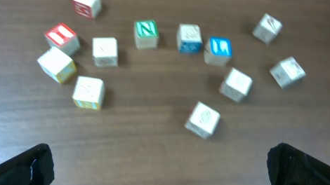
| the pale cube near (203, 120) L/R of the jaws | Right. |
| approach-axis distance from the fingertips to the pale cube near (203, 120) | 15.7 centimetres. |
